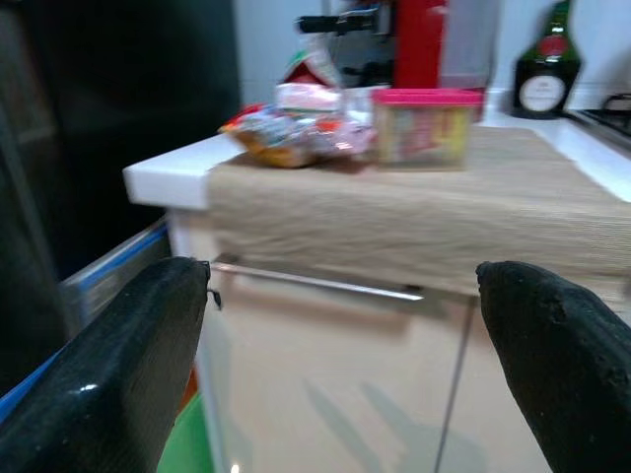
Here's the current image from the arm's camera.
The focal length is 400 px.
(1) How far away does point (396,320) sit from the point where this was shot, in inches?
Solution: 15 in
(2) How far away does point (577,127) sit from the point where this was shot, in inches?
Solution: 23 in
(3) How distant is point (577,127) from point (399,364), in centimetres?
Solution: 45 cm
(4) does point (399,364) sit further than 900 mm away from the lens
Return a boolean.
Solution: false
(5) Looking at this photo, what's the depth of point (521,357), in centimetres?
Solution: 8 cm
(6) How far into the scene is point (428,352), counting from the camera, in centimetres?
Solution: 38 cm
